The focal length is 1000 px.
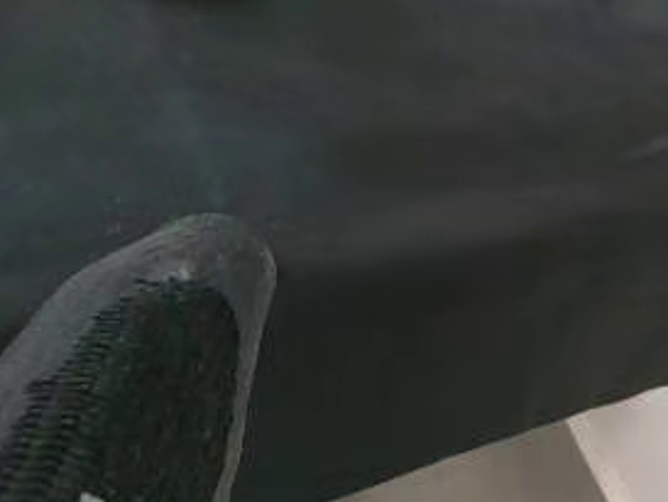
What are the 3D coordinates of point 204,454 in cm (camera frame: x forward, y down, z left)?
(8.5, 1.6, 1.0)

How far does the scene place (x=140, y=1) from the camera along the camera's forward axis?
0.24 meters

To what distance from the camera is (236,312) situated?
0.09 meters

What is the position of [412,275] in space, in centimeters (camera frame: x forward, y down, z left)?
(23.9, 0.6, -1.8)

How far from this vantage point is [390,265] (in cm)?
23.4

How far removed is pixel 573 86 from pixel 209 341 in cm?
20.1

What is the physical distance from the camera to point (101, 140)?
219 mm

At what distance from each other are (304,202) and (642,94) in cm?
10.9

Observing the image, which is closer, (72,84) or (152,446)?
(152,446)

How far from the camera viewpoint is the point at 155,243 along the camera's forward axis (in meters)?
0.09

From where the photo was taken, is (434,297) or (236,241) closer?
(236,241)

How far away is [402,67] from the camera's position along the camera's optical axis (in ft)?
0.83

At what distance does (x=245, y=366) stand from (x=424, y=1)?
19.4cm

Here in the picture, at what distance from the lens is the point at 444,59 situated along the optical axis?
0.26 meters

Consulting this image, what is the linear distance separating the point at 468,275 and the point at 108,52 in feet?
0.32

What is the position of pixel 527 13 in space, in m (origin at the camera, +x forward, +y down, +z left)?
(0.279, -0.068, -0.055)

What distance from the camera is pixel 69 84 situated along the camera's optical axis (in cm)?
22.5

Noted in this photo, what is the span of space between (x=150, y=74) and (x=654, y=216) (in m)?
0.14

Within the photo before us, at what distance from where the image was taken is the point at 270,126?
0.23m

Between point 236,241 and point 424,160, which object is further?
point 424,160

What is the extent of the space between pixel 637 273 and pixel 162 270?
21.6cm
